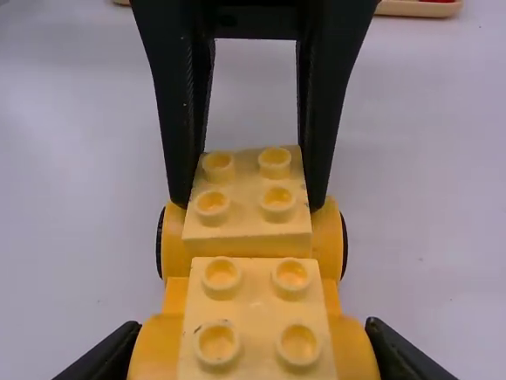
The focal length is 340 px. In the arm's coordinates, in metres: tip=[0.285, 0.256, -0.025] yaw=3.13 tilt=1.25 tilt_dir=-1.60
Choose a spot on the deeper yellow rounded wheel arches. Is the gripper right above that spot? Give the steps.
Deeper yellow rounded wheel arches: at (154, 368)
Spot straight below the gripper: (251, 339)
Error right in the picture ≈ -0.021 m
Error up in the picture ≈ -0.015 m
Picture right, in the arm's axes = (cos(yaw), sin(yaw)) = (cos(3.13), sin(3.13)) = (-1.000, 0.012)
Picture up, in the arm's axes = (-sin(yaw), cos(yaw)) = (-0.012, -1.000)
Move = error right * picture right + error up * picture up = -0.021 * (-1.000, 0.012) + (-0.015) * (-0.012, -1.000) = (0.021, 0.015) m
New position = tip + move = (0.285, 0.256) + (0.021, 0.015) = (0.306, 0.271) m
Length of the move = sqrt(0.021^2 + 0.015^2) = 0.026 m
Lined up (within 0.02 m)? 0.026 >= 0.02, so no
